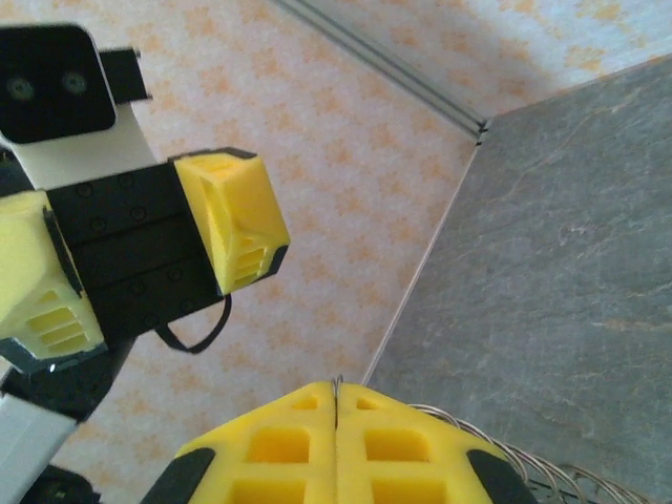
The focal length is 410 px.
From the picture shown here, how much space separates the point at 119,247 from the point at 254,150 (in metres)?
0.587

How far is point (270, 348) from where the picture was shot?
2.547 feet

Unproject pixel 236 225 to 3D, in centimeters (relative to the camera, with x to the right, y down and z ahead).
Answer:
(-3.0, -0.7, 12.0)

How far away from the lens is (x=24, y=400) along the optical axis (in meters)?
0.261

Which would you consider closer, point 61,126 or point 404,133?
point 61,126

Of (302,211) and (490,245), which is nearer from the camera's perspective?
(490,245)

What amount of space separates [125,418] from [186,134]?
20.02 inches

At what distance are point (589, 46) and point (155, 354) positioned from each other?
805mm

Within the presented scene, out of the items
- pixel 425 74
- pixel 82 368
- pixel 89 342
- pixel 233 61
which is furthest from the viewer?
pixel 425 74

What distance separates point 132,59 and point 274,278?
0.605 metres

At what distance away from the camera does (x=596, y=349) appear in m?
0.381

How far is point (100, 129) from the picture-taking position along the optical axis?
0.567 feet

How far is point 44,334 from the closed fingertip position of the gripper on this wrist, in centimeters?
9.0

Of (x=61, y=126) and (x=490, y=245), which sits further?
(x=490, y=245)

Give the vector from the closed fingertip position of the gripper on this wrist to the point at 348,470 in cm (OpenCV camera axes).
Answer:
(0.1, -0.3, -3.4)

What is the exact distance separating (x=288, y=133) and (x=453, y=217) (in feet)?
1.084

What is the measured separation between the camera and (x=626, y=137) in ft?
1.515

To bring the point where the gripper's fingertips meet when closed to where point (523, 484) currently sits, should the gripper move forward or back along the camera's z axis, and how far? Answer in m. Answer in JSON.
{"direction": "back", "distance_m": 0.037}

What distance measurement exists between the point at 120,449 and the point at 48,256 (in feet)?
2.585

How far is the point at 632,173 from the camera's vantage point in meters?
0.433

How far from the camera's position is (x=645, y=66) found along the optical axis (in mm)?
484

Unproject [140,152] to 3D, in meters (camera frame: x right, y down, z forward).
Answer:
(-0.089, -0.043, 0.181)

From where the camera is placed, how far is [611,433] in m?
0.337

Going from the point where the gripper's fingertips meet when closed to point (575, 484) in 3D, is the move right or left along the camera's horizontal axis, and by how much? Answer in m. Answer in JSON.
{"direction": "right", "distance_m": 0.196}

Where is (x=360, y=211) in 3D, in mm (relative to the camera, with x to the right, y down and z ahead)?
(39, -71, 795)

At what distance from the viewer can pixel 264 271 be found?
6.41 inches

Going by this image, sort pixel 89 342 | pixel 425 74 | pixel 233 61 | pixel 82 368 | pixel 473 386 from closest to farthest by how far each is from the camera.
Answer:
pixel 89 342 < pixel 82 368 < pixel 473 386 < pixel 233 61 < pixel 425 74
